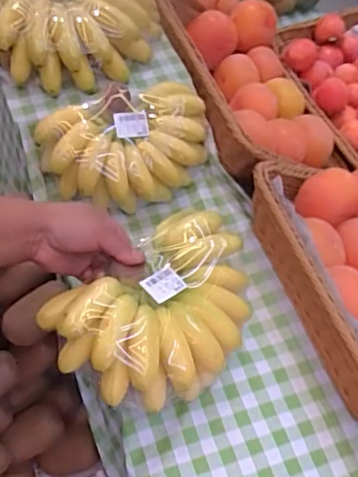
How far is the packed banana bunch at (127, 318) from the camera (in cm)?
52.0
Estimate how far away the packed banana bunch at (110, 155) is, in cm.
62.5
